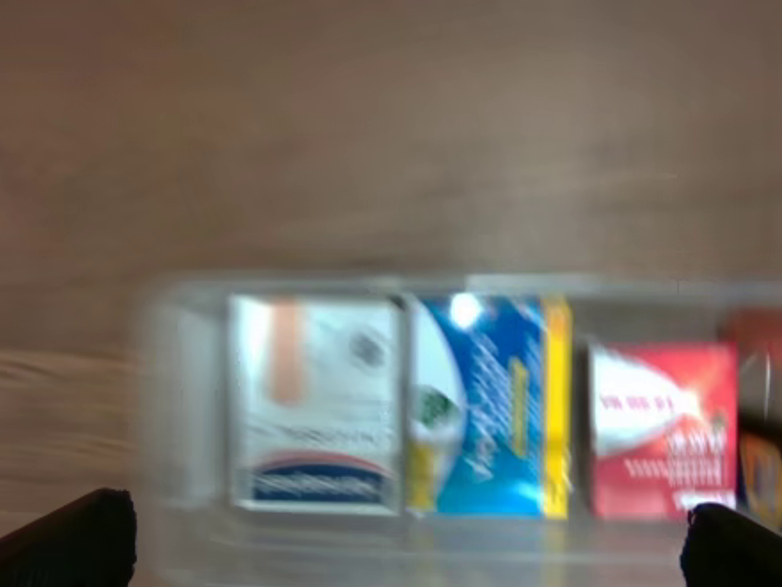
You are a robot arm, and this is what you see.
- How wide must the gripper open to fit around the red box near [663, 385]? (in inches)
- 2.8 in.
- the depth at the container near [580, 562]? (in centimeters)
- 33.1 cm.
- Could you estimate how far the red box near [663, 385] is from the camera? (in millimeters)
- 287 mm.
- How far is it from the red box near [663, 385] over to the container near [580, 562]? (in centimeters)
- 11.9 cm.
